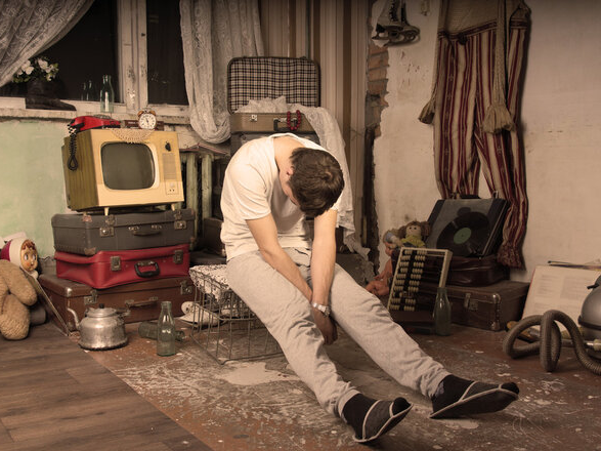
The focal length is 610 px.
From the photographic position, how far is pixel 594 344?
8.08ft

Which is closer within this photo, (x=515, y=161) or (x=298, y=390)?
(x=298, y=390)

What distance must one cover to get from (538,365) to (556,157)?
1297 millimetres

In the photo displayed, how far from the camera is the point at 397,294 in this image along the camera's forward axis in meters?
3.50

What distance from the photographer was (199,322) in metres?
2.97

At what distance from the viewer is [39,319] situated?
10.8 ft

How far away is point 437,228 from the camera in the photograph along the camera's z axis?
3.73 m

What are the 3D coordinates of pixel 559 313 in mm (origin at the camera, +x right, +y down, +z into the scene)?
(1038, 351, 2425)

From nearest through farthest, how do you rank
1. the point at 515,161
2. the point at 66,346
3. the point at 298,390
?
the point at 298,390, the point at 66,346, the point at 515,161

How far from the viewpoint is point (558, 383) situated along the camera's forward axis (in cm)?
233

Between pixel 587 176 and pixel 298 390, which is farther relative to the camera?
pixel 587 176

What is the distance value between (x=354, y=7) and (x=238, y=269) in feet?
9.86

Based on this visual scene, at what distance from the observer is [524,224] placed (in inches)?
136

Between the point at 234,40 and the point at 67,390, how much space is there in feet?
9.12

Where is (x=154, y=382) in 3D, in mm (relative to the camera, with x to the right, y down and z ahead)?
(-569, 611, 2357)

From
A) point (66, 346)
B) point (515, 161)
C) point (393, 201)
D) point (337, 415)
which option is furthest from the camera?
point (393, 201)

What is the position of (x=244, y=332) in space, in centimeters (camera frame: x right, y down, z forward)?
(-29, 55, 312)

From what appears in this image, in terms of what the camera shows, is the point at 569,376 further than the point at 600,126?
No

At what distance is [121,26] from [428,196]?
2.36 m

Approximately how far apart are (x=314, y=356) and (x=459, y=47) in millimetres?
2619

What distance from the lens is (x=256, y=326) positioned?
325 cm

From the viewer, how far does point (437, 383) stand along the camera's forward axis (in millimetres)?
1923

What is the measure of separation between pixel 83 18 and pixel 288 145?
2.49 metres
